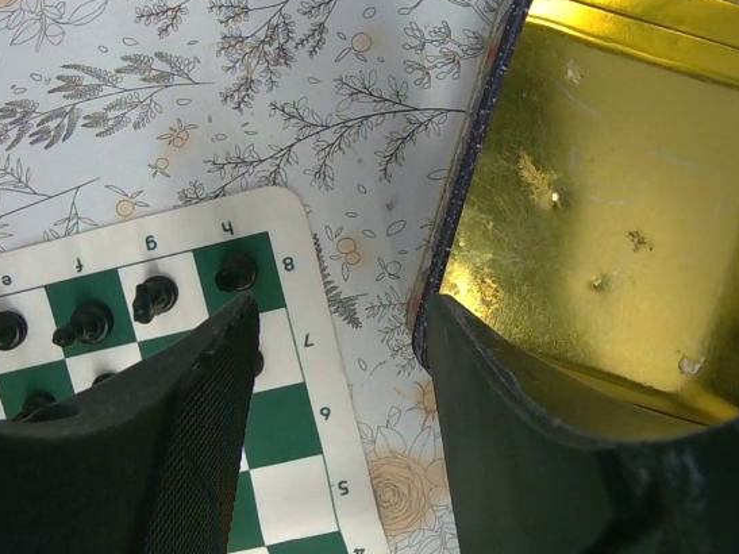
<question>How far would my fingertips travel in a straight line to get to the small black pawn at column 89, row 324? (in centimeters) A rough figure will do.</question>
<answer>17 cm.</answer>
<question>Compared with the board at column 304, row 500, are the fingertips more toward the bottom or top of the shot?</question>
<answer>Top.</answer>
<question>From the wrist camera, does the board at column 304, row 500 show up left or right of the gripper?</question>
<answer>Left.</answer>
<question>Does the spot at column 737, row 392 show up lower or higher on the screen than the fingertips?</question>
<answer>Lower.</answer>
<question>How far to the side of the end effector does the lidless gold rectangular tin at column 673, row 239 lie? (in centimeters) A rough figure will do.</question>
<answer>Right: 15 cm.</answer>
